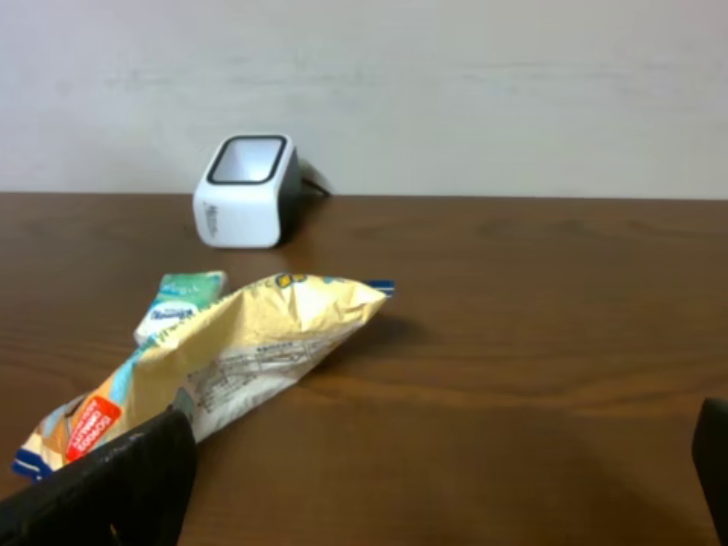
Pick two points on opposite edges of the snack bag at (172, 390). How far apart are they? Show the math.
Actual size ~ 21.0 cm
Edge pixels: (31, 477), (352, 281)
Apparent size = sqrt((352 - 31)**2 + (477 - 281)**2) = 376 px
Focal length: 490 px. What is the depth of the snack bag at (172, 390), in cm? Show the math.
Distance = focal length * actual size / apparent size = 490 * 21.0 / 376 = 27.4 cm
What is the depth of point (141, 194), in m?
0.64
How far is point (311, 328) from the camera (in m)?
0.30
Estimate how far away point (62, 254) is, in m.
0.51
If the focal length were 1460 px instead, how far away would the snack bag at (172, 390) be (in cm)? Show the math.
Distance = focal length * actual size / apparent size = 1460 * 21.0 / 376 = 81.5 cm
